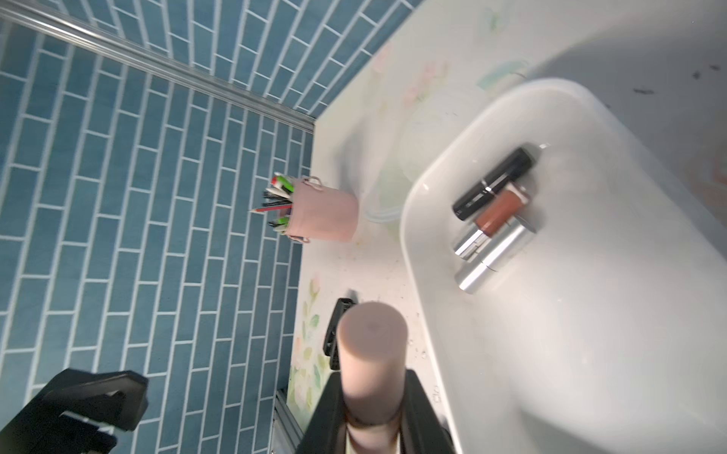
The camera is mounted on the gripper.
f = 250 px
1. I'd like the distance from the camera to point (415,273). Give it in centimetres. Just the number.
23.0
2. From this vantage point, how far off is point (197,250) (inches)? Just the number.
24.6
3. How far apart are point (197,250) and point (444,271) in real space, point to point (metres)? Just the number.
0.617
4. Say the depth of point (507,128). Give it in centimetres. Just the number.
20.4
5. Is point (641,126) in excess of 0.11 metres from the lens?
Yes.
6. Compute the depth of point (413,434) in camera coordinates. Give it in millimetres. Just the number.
66
